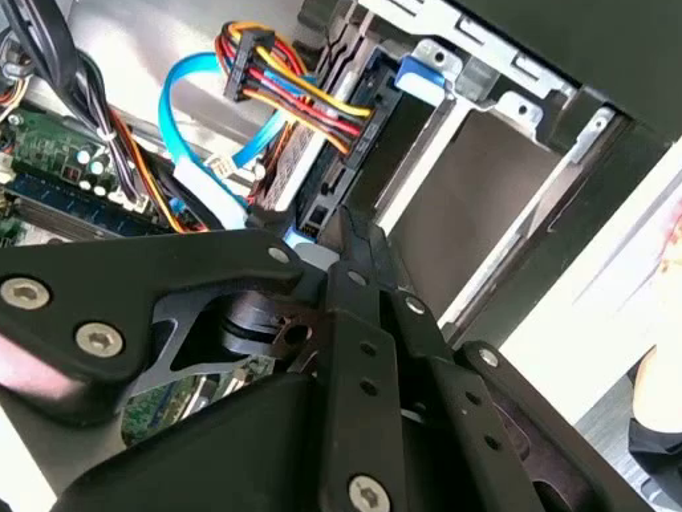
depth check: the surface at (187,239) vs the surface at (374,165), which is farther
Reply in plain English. Depth comparison of the surface at (187,239) and the surface at (374,165): the farther is the surface at (374,165).
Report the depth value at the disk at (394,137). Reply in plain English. Looking through the camera, the disk at (394,137) is about 19.5 centimetres away.
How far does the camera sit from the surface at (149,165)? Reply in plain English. The camera is separated from the surface at (149,165) by 27.5 centimetres.
